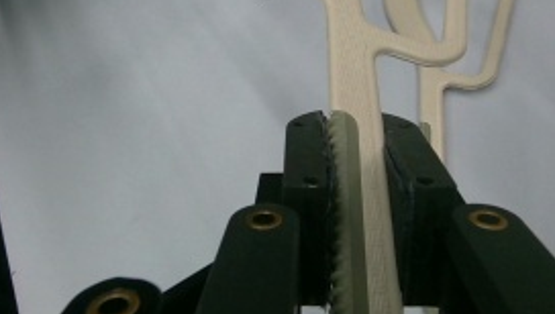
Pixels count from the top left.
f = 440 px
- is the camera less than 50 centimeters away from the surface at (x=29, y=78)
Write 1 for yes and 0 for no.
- 1
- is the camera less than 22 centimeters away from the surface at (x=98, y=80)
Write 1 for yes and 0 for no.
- 0
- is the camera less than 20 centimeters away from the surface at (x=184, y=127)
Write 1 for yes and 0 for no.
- 0
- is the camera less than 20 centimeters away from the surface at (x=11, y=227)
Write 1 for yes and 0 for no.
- 0
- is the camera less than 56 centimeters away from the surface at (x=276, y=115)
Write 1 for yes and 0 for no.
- 1
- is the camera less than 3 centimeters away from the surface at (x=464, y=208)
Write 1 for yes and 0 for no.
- 0
